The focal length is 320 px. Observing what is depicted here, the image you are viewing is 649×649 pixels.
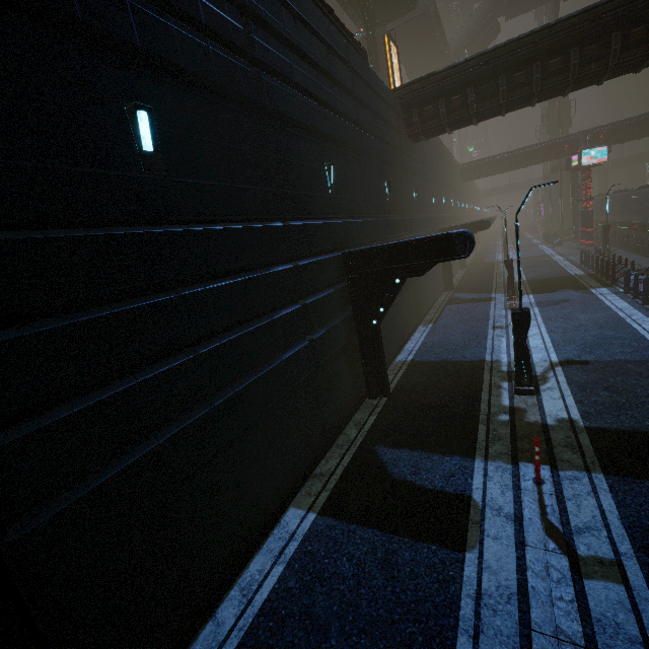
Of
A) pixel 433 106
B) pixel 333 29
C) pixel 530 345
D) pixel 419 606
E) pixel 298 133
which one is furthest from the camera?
pixel 433 106

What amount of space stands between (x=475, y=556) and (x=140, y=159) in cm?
793

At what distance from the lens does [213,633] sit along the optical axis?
15.8 feet

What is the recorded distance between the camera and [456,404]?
9.63 m

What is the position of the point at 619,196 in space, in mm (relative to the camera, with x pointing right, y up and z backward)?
(35915, 15640, -39562)

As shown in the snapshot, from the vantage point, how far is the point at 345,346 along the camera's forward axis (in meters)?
10.2

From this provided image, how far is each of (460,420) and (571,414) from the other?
2.61 m

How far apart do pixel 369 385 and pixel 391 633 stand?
22.0 ft

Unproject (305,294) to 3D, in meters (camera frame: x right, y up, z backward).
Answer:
(-0.47, 0.75, -8.11)

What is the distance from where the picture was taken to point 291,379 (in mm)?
7246

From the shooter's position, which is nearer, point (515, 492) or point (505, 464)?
point (515, 492)

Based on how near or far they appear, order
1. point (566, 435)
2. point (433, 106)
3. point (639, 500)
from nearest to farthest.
point (639, 500)
point (566, 435)
point (433, 106)

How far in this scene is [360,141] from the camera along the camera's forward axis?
39.3 feet

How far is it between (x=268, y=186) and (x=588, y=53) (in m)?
16.0

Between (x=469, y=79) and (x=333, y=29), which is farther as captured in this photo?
(x=469, y=79)

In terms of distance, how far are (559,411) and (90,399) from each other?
10.0 meters

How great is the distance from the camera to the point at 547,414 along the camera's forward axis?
27.6 ft

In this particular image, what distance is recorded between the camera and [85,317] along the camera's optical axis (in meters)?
3.78

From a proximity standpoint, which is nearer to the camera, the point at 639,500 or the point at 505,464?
the point at 639,500

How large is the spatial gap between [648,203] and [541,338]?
2765cm

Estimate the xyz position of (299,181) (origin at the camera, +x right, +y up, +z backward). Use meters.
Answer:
(-0.64, 3.72, -8.41)

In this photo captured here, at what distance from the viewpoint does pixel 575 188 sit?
3803 centimetres

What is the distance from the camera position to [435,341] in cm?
1526
